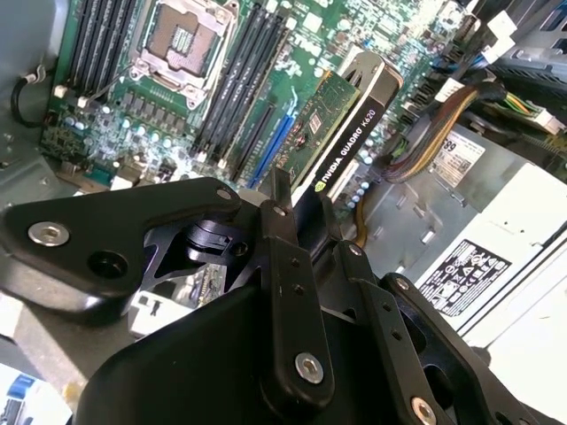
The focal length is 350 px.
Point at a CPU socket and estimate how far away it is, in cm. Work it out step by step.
Pixel: (182, 35)
Opposite edges: (137, 27), (224, 58)
Size in pixels = √((224 − 137)² + (58 − 27)²) = 92 px
Real size ≈ 7.9 cm
Depth = focal length × real size / size in pixels = 350 × 7.9 / 92 = 30.1 cm
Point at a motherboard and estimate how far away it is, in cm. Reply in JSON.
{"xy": [174, 88], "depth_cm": 32.4}
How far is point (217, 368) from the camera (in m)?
0.06
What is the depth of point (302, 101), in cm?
34.0
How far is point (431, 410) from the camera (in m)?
0.07
